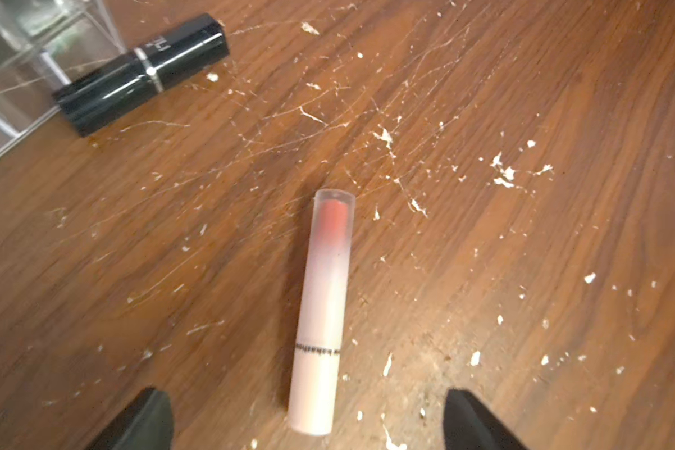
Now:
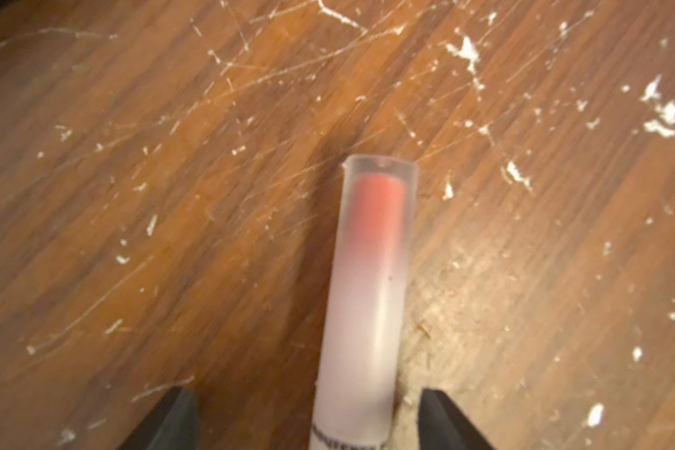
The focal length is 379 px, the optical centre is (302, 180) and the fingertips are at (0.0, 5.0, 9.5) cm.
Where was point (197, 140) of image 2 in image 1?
[231, 182]
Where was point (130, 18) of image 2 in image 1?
[196, 116]
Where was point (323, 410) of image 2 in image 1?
[301, 331]
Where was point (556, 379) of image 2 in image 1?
[448, 333]
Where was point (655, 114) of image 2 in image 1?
[500, 174]
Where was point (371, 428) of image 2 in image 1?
[328, 339]
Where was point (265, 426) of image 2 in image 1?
[266, 354]
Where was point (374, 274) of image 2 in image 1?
[330, 253]
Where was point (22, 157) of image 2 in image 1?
[133, 189]
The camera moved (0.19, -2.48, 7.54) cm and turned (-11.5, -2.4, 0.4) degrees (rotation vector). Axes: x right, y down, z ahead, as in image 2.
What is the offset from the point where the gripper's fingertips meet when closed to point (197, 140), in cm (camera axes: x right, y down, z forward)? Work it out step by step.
In image 1: (231, 182)
Lens distortion: small
Without the rotation = (231, 182) rotated by (11.5, 2.4, -0.4) degrees = (246, 106)
Disparity in x = 246 - 197 = 49 px
Pixels from centre = 246 - 302 = -56 px
Depth = (focal length * move right - pixels from centre * move ahead) / disparity = (379 * 0.19 - (-56) * 7.54) / 49 = (72.01 - (-422.24)) / 49 = 494.25 / 49 = 10.1 cm
Right of the camera = (x - centre x) * depth / focal length = (197 - 302) * 10.1 / 379 = -2.8 cm
Down from the camera = (y - centre y) * depth / focal length = (140 - 180) * 10.1 / 379 = -1.1 cm
From the fingertips = (right, down, depth) - fingertips = (-2.8, -1.1, 10.1) - (0.0, 5.0, 9.5) = (-2.8, -6.1, 0.6) cm
Would closing now pinch that exact spot? no
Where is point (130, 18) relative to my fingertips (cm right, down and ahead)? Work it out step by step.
In image 1: (196, 116)
Lens distortion: small
Without the rotation = (196, 116) rotated by (11.5, 2.4, -0.4) degrees = (207, 36)
Disparity in x = 207 - 130 = 77 px
Pixels from centre = 207 - 302 = -95 px
Depth = (focal length * move right - pixels from centre * move ahead) / disparity = (379 * 0.19 - (-95) * 7.54) / 77 = (72.01 - (-716.3)) / 77 = 788.31 / 77 = 10.2 cm
Right of the camera: about -4.6 cm
Down from the camera: about -4.1 cm
From the fingertips = (right, down, depth) - fingertips = (-4.6, -4.1, 10.2) - (0.0, 5.0, 9.5) = (-4.6, -9.1, 0.7) cm
Would closing now pinch that exact spot? no
